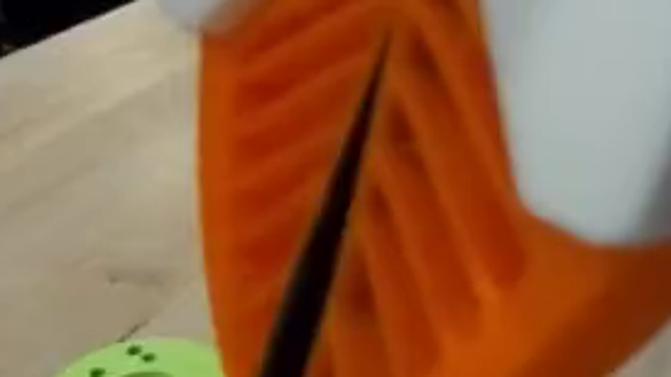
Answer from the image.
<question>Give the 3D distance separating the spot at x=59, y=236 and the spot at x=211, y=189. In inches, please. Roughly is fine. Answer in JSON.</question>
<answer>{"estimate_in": 16}</answer>
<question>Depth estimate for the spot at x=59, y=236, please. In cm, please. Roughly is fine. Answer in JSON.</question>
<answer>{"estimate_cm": 54}</answer>
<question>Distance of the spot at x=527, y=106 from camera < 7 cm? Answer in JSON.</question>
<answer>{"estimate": false}</answer>
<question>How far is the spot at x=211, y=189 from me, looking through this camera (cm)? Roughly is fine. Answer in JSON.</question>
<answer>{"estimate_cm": 15}</answer>
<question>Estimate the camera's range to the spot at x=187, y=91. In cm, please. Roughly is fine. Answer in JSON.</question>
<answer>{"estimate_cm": 71}</answer>
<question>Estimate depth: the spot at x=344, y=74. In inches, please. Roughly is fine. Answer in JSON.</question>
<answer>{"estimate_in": 5}</answer>
